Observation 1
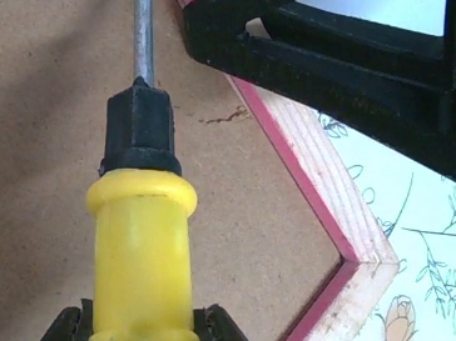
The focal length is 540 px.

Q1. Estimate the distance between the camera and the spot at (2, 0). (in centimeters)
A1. approx. 10.7 centimetres

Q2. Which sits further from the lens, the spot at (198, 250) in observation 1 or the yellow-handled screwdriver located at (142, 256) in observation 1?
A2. the spot at (198, 250) in observation 1

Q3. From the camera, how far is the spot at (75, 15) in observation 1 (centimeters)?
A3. approx. 11.8 centimetres

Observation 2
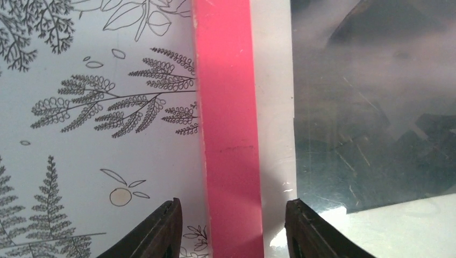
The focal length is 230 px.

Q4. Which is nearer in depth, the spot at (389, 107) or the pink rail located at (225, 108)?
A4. the pink rail located at (225, 108)

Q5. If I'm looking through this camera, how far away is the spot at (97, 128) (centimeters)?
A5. approx. 9.2 centimetres

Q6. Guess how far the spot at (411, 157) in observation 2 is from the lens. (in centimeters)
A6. approx. 11.9 centimetres

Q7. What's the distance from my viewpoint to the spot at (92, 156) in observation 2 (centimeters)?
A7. approx. 9.3 centimetres

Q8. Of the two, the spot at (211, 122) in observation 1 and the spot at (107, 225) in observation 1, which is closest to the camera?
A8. the spot at (107, 225) in observation 1

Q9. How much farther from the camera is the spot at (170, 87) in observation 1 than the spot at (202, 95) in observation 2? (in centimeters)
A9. 5.0 centimetres

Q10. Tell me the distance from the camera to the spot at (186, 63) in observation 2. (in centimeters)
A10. approx. 9.8 centimetres

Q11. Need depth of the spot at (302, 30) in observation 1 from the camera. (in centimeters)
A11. approx. 13.8 centimetres

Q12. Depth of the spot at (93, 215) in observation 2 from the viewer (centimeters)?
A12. approx. 9.4 centimetres

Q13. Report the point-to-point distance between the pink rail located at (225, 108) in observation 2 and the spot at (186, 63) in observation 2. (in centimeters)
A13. approx. 2.7 centimetres

